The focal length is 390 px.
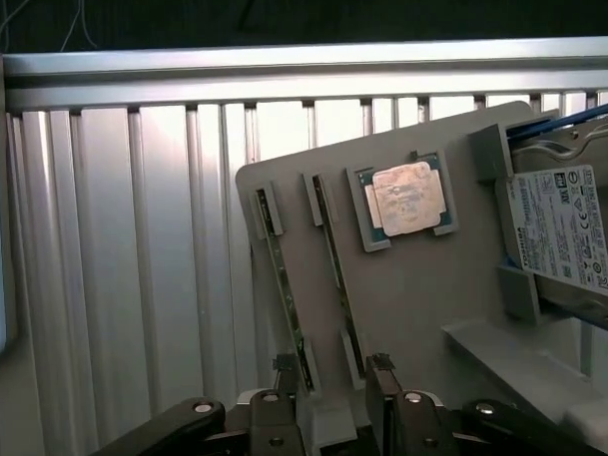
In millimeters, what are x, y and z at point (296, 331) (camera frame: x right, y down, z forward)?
(-5, 69, 260)

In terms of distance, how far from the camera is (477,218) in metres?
0.269

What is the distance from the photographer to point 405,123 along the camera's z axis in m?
0.273

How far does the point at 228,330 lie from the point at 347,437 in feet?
0.350

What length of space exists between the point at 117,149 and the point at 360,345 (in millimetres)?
212

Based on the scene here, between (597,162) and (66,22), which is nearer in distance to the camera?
(597,162)

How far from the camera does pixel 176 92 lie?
0.271 meters

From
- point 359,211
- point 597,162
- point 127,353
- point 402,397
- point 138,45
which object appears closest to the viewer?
point 402,397

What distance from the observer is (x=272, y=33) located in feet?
3.507

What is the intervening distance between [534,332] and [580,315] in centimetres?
7.5

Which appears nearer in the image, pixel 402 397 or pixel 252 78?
pixel 402 397

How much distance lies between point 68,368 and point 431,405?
0.278 m

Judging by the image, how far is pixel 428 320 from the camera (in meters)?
0.273

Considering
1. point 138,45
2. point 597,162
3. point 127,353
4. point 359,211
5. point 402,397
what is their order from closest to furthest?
1. point 402,397
2. point 597,162
3. point 359,211
4. point 127,353
5. point 138,45

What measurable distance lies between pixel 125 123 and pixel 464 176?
236mm

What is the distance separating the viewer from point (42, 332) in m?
0.279

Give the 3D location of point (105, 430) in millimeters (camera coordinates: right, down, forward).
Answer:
(-145, 148, 283)

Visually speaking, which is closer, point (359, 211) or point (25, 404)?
point (359, 211)

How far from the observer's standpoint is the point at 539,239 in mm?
222

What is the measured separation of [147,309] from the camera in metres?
0.278

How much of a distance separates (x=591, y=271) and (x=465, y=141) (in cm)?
11.8

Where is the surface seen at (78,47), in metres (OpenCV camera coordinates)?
(-0.619, -0.496, 1.079)

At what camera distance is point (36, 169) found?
27.2 centimetres
